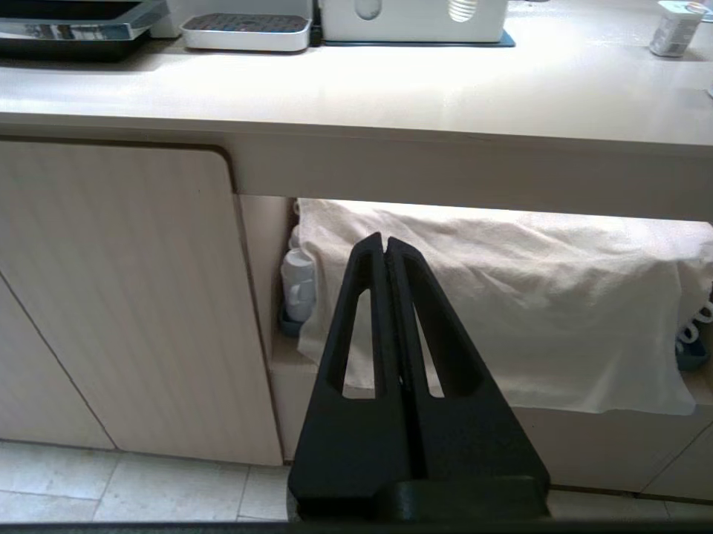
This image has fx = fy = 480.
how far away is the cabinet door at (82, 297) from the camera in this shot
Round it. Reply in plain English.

Seen from the camera, the cabinet door at (82, 297) lies at a depth of 76 centimeters.

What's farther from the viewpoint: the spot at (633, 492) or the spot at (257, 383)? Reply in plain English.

Of the spot at (633, 492) and the spot at (257, 383), the camera is farther from the spot at (633, 492).

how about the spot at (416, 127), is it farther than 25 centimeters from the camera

Yes

